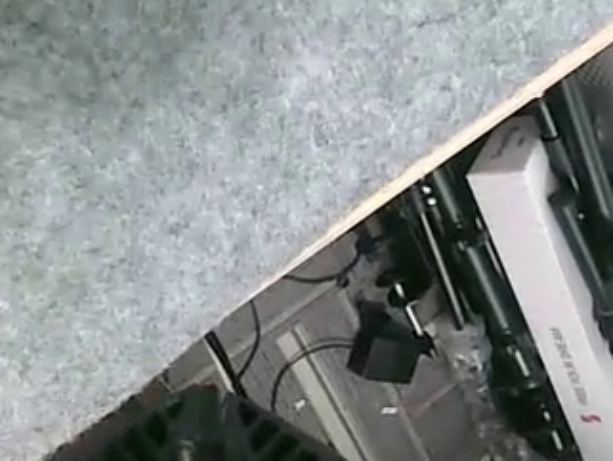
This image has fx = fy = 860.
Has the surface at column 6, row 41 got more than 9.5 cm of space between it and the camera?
Yes.
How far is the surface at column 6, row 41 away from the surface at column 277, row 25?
6.1 cm.
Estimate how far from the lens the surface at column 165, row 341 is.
20.3 cm.
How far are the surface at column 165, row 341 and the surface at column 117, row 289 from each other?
1.9 cm.
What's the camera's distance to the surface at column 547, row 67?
24.1 cm.
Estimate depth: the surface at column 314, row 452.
10.9 cm.
